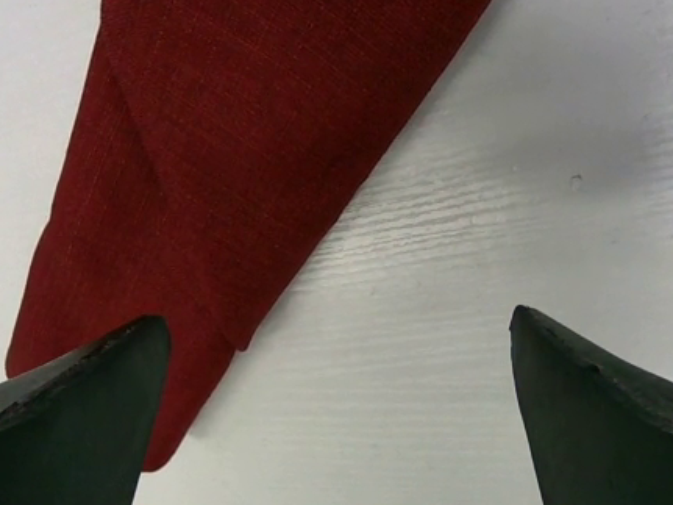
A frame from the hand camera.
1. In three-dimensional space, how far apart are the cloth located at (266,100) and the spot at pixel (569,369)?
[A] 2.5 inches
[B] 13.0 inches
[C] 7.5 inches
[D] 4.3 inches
[D]
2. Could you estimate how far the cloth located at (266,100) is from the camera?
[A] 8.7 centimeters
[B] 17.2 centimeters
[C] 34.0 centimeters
[B]
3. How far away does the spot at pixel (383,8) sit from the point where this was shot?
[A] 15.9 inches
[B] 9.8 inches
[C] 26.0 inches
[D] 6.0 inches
[D]
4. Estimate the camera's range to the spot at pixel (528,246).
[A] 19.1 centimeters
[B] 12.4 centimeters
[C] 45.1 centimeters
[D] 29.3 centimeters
[A]
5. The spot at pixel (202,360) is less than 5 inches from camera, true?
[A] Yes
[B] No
[B]
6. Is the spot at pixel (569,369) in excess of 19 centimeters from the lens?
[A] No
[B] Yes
[A]
